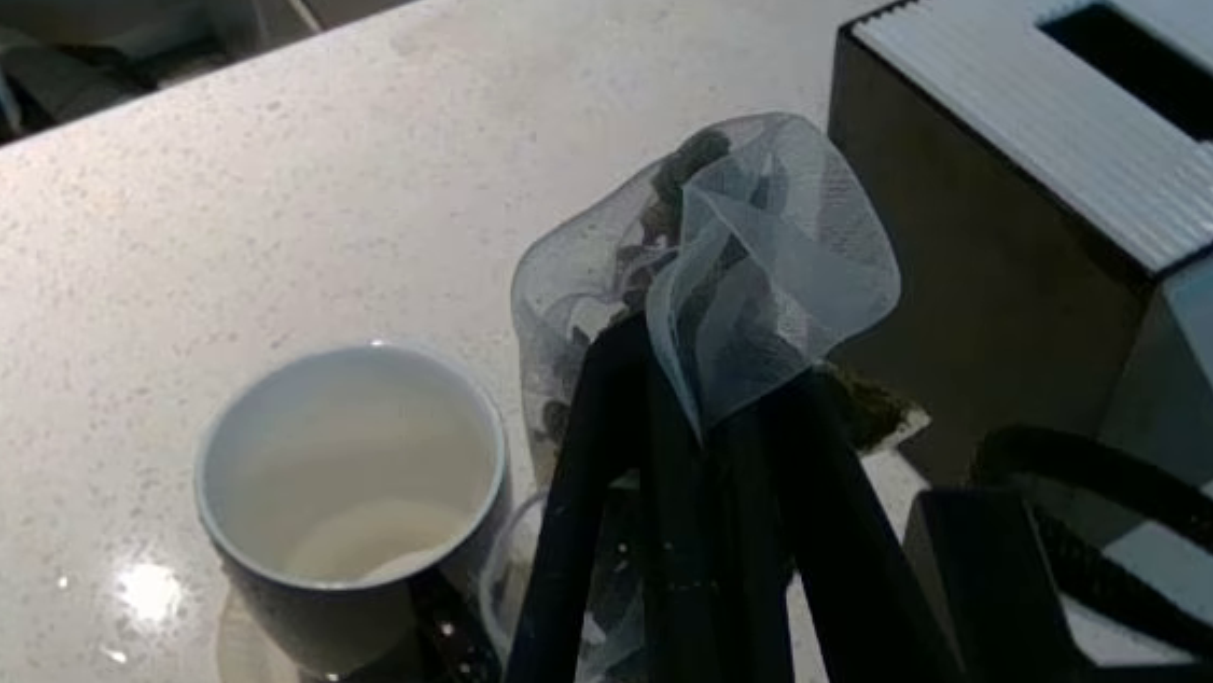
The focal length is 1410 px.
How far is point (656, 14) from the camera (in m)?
0.690
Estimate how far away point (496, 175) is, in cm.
62.0
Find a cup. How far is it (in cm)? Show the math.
Position in the image: (356, 470)
Edge pixels: (203, 525), (495, 538)
Size in the image = sqrt((495 - 203)^2 + (538 - 525)^2) = 292 px
Physical size ≈ 8.4 cm
Distance from the camera = focal length * physical size / size in the image = 1410 * 8.4 / 292 = 40.6 cm
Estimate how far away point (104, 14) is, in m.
1.731
